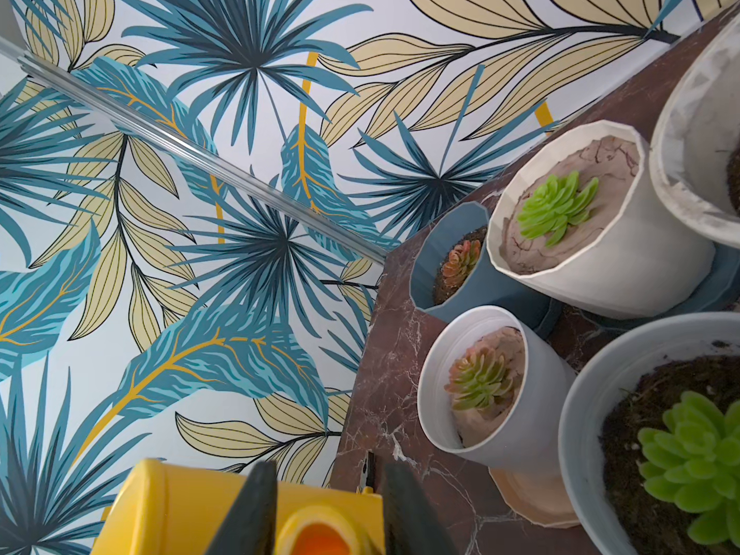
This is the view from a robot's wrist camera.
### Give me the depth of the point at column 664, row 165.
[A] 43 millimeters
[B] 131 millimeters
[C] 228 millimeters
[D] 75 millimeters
C

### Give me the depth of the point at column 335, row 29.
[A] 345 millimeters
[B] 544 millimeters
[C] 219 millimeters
B

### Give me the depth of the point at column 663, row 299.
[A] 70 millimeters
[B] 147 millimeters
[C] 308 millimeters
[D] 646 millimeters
C

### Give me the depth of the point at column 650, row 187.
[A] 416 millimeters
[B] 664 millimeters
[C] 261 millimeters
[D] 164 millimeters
C

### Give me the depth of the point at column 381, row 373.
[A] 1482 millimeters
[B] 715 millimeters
B

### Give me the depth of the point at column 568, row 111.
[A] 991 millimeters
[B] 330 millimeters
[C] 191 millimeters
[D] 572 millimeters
D

